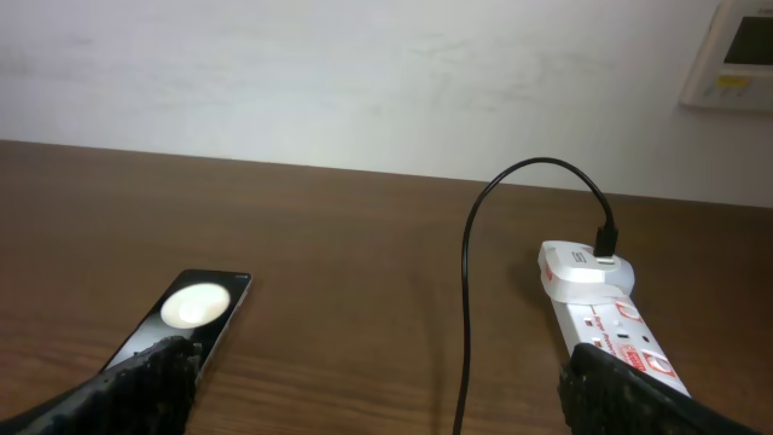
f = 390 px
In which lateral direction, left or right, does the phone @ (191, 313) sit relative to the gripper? From what I can see, left.
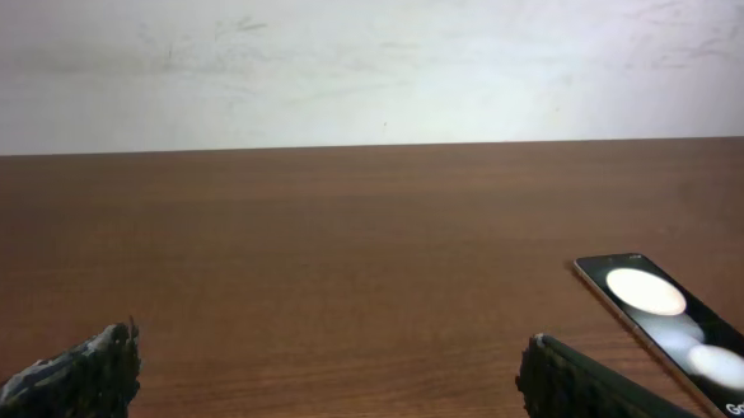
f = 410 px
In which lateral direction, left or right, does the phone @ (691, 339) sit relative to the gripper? From what I can see, right.
